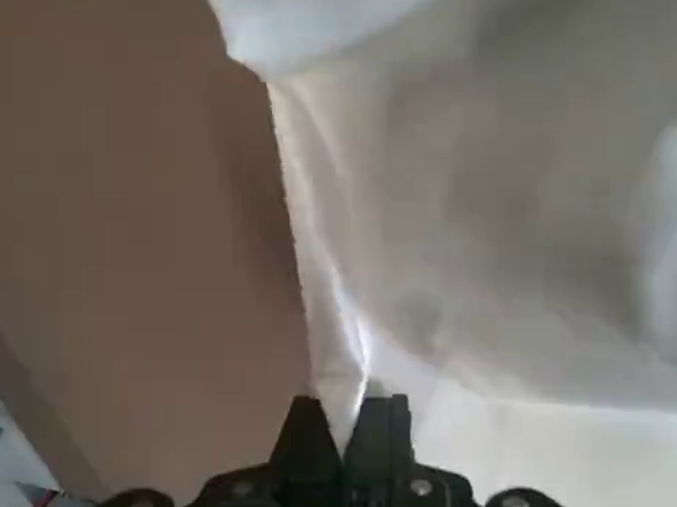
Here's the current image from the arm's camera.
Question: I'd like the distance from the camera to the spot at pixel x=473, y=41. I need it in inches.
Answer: 4.9 inches or so.

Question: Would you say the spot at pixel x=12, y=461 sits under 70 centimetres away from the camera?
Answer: yes

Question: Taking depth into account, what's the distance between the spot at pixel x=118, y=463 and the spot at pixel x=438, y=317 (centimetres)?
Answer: That's roughly 21.8 centimetres.

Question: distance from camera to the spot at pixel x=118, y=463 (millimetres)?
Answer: Approximately 302 millimetres.

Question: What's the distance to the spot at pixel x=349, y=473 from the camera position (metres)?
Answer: I'd say 0.112 metres.

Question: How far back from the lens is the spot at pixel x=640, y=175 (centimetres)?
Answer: 13.0 centimetres, roughly.

